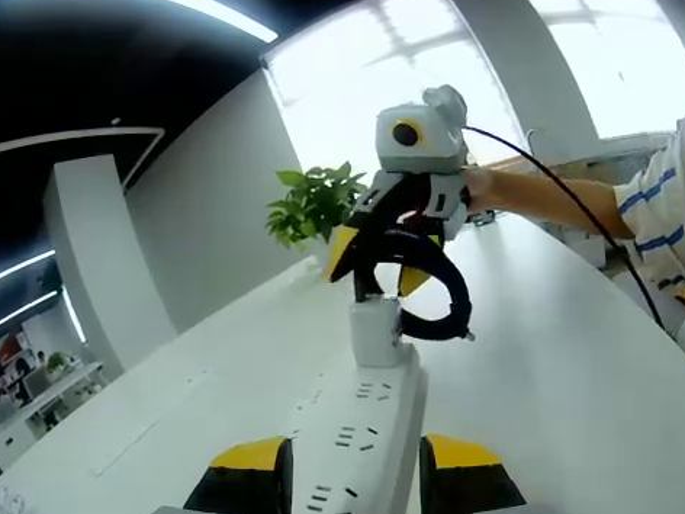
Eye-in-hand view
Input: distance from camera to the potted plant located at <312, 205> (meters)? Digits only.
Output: 0.904
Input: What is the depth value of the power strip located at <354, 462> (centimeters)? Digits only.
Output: 13.9
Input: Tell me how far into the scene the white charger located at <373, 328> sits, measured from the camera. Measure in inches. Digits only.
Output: 8.7
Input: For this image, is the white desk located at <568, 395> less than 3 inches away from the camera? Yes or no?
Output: no
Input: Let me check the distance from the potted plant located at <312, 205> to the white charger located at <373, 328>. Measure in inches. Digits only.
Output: 28.5
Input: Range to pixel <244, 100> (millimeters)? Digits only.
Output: 2353
